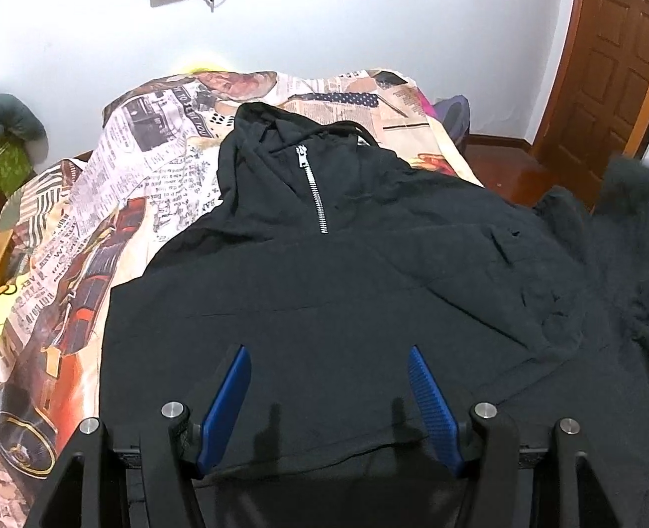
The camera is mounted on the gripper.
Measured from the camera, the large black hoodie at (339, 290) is 251 millimeters away.
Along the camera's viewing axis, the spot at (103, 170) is 399 millimeters out.
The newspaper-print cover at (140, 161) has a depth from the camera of 415 millimeters.
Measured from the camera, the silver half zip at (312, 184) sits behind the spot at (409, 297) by 68 millimeters.
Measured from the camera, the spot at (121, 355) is 238 millimeters away.
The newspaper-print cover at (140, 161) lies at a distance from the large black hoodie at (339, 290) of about 403 millimeters.
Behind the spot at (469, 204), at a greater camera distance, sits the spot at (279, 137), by 62 millimeters.
